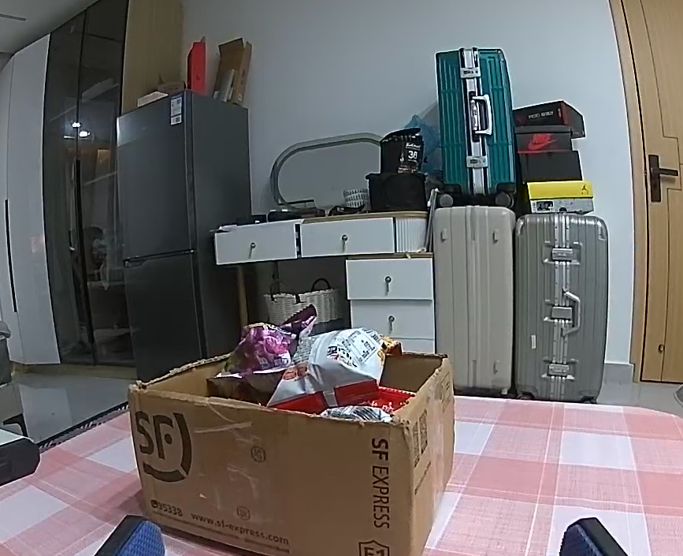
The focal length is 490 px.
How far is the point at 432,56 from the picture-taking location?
2574 millimetres

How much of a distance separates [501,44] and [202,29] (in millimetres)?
2074

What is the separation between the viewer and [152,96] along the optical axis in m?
2.811

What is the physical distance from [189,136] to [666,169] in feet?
8.611

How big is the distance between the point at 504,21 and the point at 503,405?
2599 mm

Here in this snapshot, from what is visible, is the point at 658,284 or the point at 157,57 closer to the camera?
the point at 658,284

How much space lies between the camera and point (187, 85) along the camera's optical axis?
3.036 m

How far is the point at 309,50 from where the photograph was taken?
2843 millimetres

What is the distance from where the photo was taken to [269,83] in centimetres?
296.6

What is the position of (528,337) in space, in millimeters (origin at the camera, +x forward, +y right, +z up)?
(1916, 784, -229)

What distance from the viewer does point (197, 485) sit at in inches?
11.68

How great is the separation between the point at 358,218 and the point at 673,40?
2.195m

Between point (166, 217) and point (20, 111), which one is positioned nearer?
point (166, 217)

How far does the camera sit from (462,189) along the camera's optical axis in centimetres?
207.0

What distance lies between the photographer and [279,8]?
9.534ft

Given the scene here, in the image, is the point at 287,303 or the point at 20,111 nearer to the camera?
the point at 287,303

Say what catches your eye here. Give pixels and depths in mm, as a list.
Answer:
- grey fridge (181, 236): 2625 mm

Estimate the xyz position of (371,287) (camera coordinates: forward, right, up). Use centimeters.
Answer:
(222.7, 13.7, -4.3)
